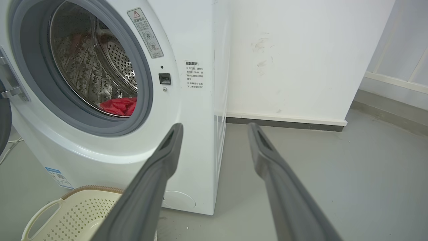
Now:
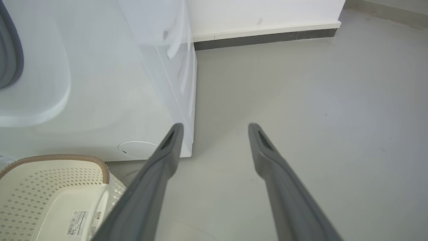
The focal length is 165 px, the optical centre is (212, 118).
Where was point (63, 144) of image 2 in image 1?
[122, 181]
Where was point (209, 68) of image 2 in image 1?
[235, 140]
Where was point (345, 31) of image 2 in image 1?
[352, 129]
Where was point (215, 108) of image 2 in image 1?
[237, 175]
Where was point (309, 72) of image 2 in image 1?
[319, 159]
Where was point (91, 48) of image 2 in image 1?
[188, 134]
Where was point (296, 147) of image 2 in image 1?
hidden
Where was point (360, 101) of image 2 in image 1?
[364, 193]
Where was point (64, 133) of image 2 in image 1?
[132, 173]
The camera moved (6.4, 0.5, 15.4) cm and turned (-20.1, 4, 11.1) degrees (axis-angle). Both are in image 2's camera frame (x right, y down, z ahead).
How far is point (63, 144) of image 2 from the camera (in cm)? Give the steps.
In image 1: (122, 181)
Lens distortion: too large to triangulate
Depth by eye ~ 37.6 cm
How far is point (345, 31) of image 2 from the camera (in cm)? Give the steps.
In image 1: (352, 129)
Lens distortion: too large to triangulate
Depth by eye ~ 80.5 cm
